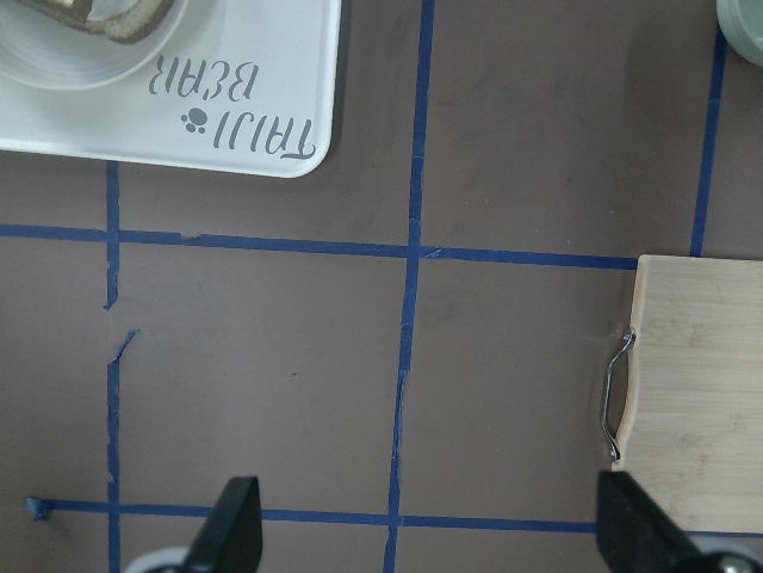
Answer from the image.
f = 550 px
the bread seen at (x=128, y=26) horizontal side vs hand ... Left.
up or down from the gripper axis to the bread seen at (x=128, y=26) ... Up.
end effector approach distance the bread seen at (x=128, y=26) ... 27.8 centimetres.
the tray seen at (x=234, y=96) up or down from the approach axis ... Up.
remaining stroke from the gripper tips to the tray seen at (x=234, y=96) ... 29.5 centimetres.
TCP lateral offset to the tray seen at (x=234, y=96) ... Left by 13.0 centimetres.
